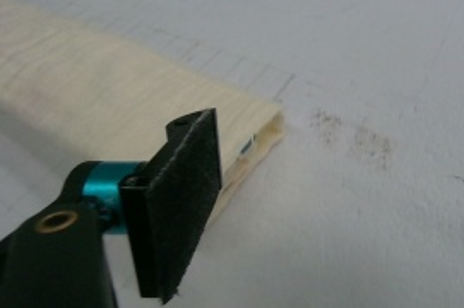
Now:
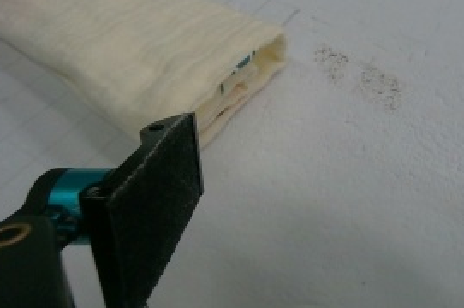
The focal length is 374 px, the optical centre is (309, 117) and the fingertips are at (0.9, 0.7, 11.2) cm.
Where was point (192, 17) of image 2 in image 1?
[198, 103]
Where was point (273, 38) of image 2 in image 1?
[271, 117]
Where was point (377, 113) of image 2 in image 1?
[370, 175]
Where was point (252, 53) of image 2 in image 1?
[253, 137]
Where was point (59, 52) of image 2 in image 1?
[84, 145]
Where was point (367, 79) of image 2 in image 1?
[360, 141]
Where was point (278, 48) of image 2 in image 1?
[276, 122]
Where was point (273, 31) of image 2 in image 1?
[271, 110]
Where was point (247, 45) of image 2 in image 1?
[248, 129]
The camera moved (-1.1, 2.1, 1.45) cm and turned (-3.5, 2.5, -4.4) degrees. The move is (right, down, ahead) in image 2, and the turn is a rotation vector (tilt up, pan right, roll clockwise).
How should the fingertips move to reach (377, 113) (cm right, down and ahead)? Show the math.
Same point in image 1: (370, 175)
Lens distortion: small
Corrected for the turn = (370, 175) rotated by (3.5, -2.5, 4.4) degrees = (349, 155)
Shift in y = 155 − 113 = 42 px
Pixels from centre = 155 − 117 = 38 px
Depth = (focal length × move down − pixels from centre × move ahead) / shift = (374 × 2.1 − 38 × 1.45) / 42 = (785.4 − 55.1) / 42 = 730.3 / 42 = 17.4 cm
Right of the camera = (x − centre x) × depth / focal length = (377 − 309) × 17.4 / 374 = 3.2 cm
Down from the camera = (y − centre y) × depth / focal length = (113 − 117) × 17.4 / 374 = -0.2 cm
Offset = (right, down, depth) − fingertips = (3.2, -0.2, 17.4) − (0.9, 0.7, 11.2) = (2.3, -0.9, 6.2) cm
If I closed now, would that point be between the fingertips? no
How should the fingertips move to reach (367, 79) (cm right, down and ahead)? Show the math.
Same point in image 1: (360, 141)
Lens distortion: small
Corrected for the turn = (360, 141) rotated by (3.5, -2.5, 4.4) degrees = (342, 121)
Shift in y = 121 − 79 = 42 px
Pixels from centre = 121 − 117 = 4 px
Depth = (focal length × move down − pixels from centre × move ahead) / shift = (374 × 2.1 − 4 × 1.45) / 42 = (785.4 − 5.8) / 42 = 779.6 / 42 = 18.6 cm
Right of the camera = (x − centre x) × depth / focal length = (367 − 309) × 18.6 / 374 = 2.9 cm
Down from the camera = (y − centre y) × depth / focal length = (79 − 117) × 18.6 / 374 = -1.9 cm
Offset = (right, down, depth) − fingertips = (2.9, -1.9, 18.6) − (0.9, 0.7, 11.2) = (2.0, -2.6, 7.4) cm
If I closed now, would that point be between the fingertips? no
